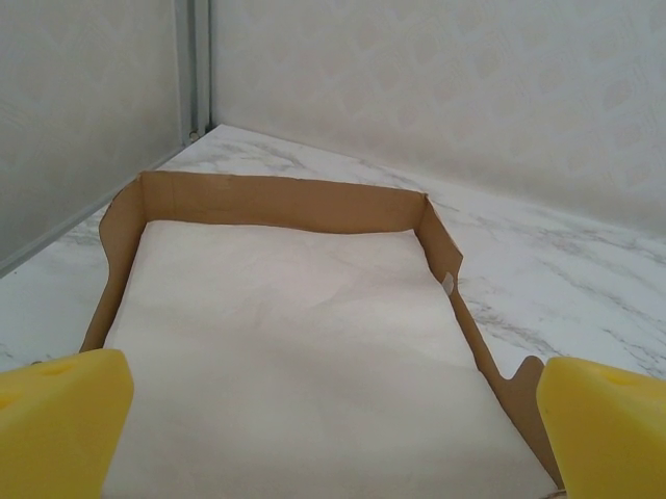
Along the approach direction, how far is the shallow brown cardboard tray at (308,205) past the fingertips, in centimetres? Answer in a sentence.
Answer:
Projected onto the approach axis, the distance from the fingertips to the shallow brown cardboard tray at (308,205) comes to 19.7 cm.
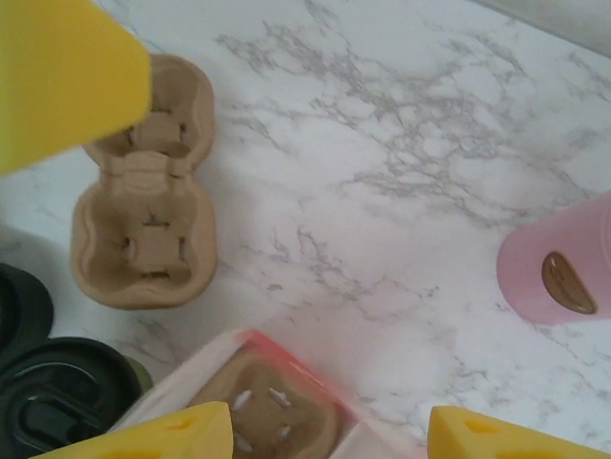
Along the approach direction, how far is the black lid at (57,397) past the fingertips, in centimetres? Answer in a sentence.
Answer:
Projected onto the approach axis, the distance from the fingertips to the black lid at (57,397) comes to 10.9 cm.
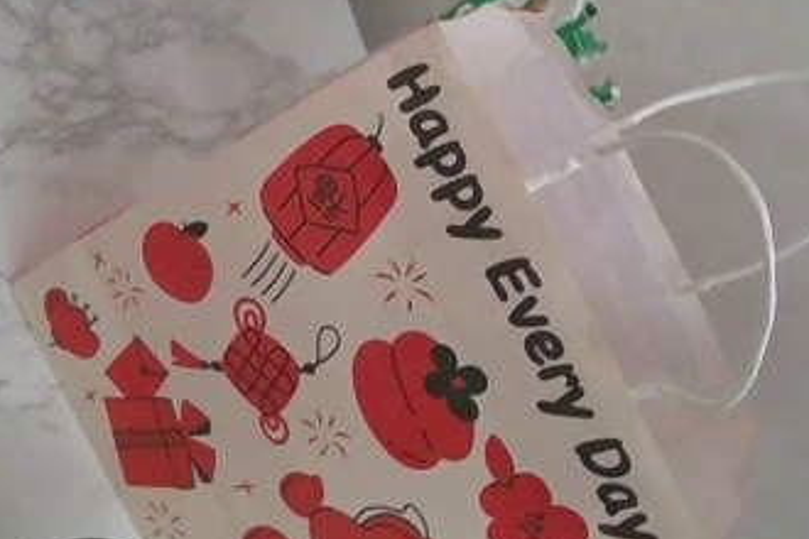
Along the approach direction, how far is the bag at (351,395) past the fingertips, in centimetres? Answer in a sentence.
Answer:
Projected onto the approach axis, the distance from the fingertips to the bag at (351,395) comes to 23.4 cm.
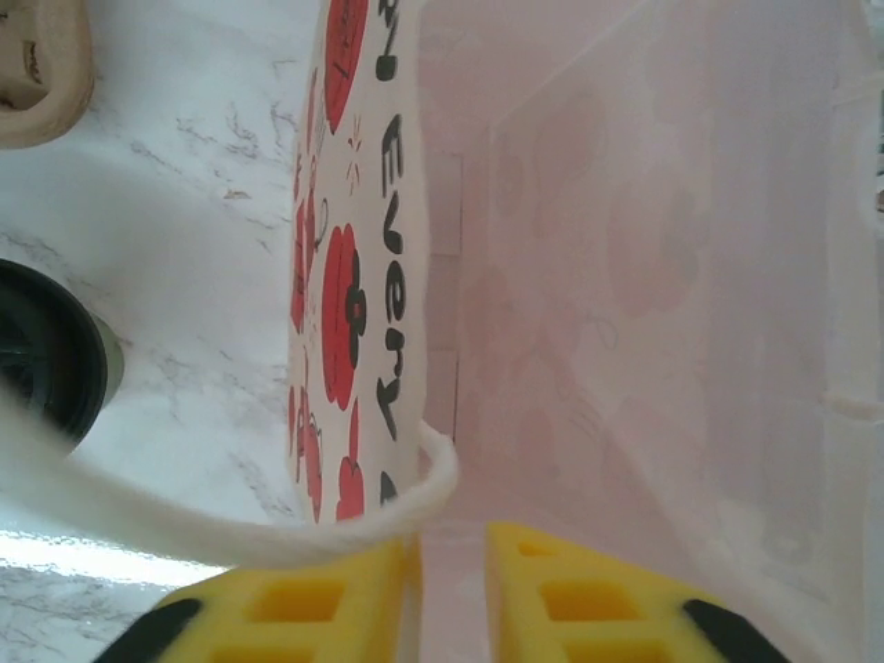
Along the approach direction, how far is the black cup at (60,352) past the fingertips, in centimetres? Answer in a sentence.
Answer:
Projected onto the approach axis, the distance from the fingertips to the black cup at (60,352) comes to 10.4 cm.
